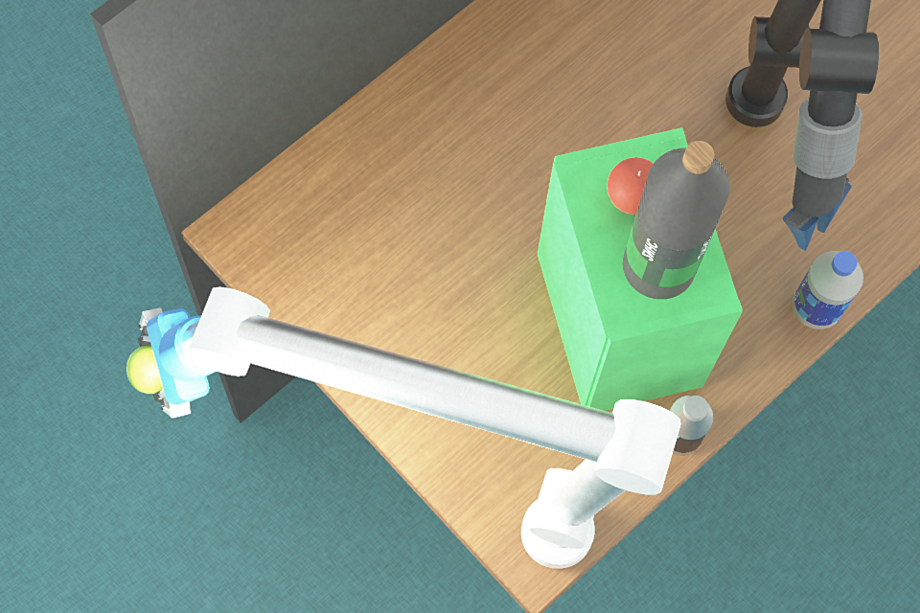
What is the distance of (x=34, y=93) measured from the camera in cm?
346.8

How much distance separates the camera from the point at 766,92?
2381 millimetres

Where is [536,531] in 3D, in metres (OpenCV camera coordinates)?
(0.093, 0.273, 2.096)

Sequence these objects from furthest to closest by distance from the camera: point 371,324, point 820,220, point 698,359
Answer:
1. point 371,324
2. point 698,359
3. point 820,220

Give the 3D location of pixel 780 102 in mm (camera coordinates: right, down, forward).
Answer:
(451, -287, 2423)

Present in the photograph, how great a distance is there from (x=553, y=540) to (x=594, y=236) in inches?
14.90

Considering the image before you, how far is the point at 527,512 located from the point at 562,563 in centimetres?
7.9

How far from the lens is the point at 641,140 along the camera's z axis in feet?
6.898

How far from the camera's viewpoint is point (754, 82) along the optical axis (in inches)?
93.32

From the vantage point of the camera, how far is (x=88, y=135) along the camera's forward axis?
3.439 metres

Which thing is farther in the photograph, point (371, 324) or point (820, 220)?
point (371, 324)

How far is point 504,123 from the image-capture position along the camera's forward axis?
2.442 metres

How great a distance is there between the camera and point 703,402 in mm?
2168

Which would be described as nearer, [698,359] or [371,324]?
[698,359]

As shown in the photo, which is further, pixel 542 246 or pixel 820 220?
pixel 542 246

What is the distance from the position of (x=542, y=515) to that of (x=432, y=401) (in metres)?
0.319

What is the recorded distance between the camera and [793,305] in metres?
2.354

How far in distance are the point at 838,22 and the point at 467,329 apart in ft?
2.442

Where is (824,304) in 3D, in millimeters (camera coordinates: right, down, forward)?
(478, -3, 2259)

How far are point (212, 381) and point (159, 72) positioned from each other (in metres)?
1.355

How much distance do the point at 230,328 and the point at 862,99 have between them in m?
1.056

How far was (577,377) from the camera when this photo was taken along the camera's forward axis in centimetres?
228.3

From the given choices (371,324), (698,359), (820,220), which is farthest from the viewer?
(371,324)
